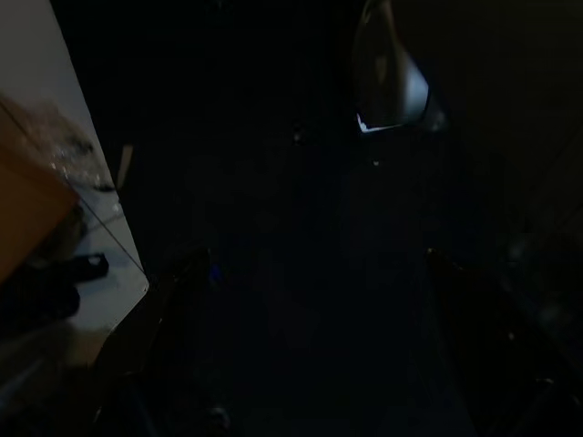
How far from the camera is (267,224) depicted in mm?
710

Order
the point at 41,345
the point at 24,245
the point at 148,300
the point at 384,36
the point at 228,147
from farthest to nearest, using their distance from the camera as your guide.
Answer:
the point at 41,345, the point at 228,147, the point at 24,245, the point at 384,36, the point at 148,300

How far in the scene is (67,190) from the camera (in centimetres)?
58.5

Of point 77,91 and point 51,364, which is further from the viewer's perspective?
point 51,364

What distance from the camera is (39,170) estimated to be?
1.880 ft

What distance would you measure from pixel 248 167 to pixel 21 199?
34.5cm

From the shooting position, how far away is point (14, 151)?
0.565 m

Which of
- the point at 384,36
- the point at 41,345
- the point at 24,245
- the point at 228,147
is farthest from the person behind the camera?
the point at 41,345

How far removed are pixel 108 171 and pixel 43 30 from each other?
0.757 feet

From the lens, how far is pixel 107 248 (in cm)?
74.5

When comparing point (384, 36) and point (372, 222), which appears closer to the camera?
point (384, 36)

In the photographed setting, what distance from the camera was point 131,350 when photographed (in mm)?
68

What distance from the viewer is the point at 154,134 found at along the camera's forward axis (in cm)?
64.0

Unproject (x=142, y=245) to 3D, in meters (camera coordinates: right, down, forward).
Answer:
(-0.302, 0.061, 0.741)

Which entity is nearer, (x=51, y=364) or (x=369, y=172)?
(x=369, y=172)

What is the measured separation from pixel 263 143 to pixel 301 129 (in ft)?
0.225

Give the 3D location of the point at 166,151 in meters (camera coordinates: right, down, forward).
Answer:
(-0.224, -0.110, 0.653)

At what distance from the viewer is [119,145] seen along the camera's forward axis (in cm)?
64.7

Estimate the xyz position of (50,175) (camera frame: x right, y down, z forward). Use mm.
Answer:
(-379, -61, 578)

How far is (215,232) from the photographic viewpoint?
0.721 m

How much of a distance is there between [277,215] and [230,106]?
0.212m

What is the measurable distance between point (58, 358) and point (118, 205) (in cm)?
44.9

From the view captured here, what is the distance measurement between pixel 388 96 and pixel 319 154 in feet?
1.288
